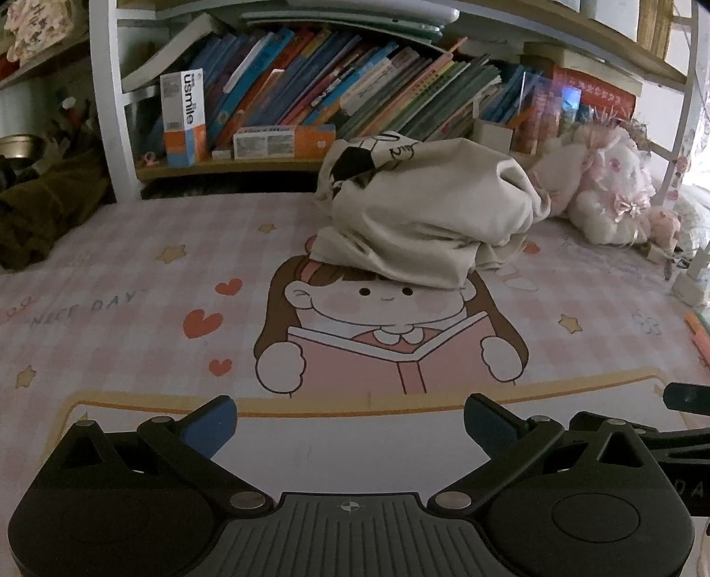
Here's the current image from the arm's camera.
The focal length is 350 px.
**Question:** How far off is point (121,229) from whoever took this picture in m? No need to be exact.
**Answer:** About 0.38 meters

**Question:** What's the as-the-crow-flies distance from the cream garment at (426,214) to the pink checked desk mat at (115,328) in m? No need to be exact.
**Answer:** About 0.28 meters

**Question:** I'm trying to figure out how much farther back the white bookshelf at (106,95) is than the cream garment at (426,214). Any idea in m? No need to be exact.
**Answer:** About 0.05 meters

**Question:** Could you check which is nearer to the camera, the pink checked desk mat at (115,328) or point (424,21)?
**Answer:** The pink checked desk mat at (115,328)

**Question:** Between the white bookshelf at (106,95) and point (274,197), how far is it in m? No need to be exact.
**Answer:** About 0.31 meters

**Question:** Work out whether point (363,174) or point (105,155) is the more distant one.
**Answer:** Point (105,155)

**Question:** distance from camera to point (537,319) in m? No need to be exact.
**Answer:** About 0.28 meters

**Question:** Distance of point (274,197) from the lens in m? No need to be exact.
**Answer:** About 0.44 meters

